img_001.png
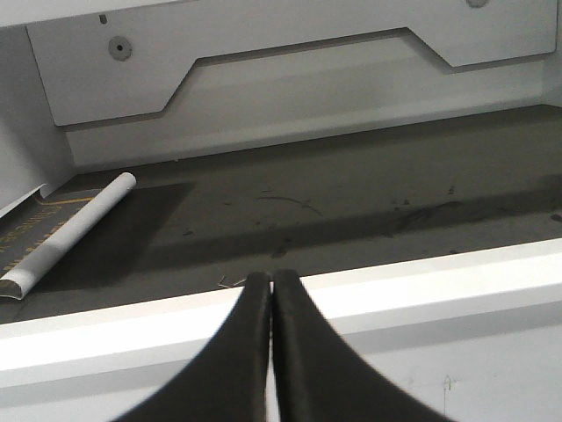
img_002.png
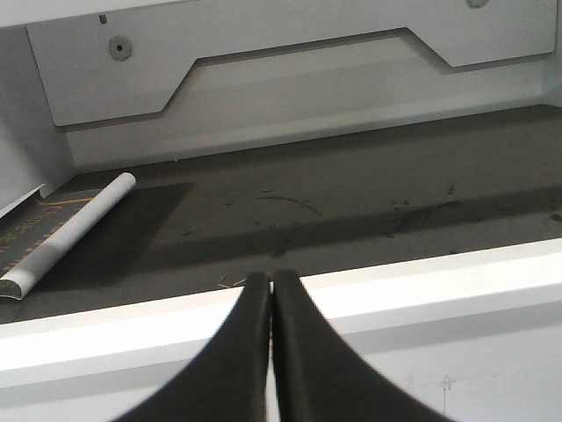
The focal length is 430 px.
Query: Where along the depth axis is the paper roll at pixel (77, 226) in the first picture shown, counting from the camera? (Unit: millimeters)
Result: 633 millimeters or so.
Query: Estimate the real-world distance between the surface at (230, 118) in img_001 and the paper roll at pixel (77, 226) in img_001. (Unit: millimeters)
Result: They're about 536 millimeters apart.
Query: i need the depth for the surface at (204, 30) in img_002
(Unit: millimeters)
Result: About 990 millimeters.
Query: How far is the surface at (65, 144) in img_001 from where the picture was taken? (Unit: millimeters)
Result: Maybe 1063 millimeters.
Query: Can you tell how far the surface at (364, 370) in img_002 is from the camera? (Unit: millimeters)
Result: Looks like 71 millimeters.
